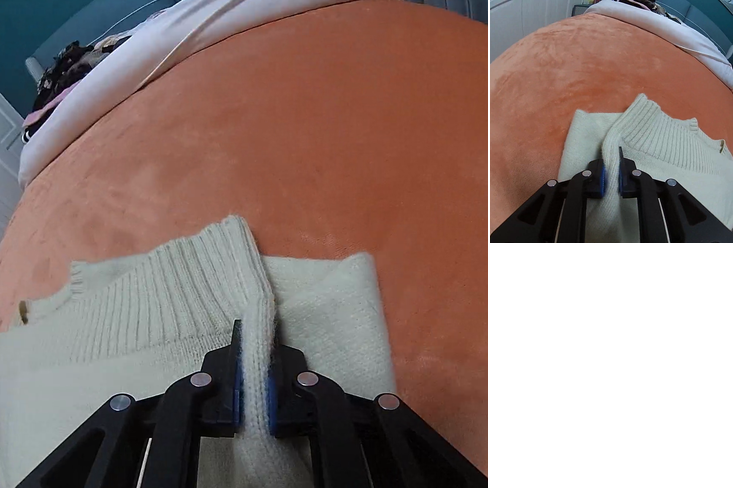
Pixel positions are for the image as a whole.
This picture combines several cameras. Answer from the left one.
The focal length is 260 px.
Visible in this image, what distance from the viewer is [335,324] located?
0.106 metres

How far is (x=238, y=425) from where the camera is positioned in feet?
0.205

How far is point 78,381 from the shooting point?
5.46 inches

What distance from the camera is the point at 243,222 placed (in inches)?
6.11

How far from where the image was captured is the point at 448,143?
0.452 feet

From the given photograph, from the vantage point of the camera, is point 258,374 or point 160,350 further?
point 160,350

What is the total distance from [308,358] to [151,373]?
83 millimetres

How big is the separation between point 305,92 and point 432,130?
0.141 metres

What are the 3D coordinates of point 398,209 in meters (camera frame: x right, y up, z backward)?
(0.087, 0.021, -0.129)

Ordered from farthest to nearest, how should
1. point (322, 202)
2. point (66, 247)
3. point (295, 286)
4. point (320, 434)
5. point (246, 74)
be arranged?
point (246, 74) → point (66, 247) → point (322, 202) → point (295, 286) → point (320, 434)

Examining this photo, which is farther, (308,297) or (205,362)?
(308,297)

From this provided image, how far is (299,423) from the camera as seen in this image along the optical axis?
0.061 metres

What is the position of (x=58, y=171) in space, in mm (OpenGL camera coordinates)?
(-501, 206, -553)

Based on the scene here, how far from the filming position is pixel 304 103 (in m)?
0.225

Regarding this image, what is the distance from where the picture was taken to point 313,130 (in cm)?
19.5

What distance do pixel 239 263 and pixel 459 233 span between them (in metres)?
0.124

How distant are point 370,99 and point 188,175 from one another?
0.601ft

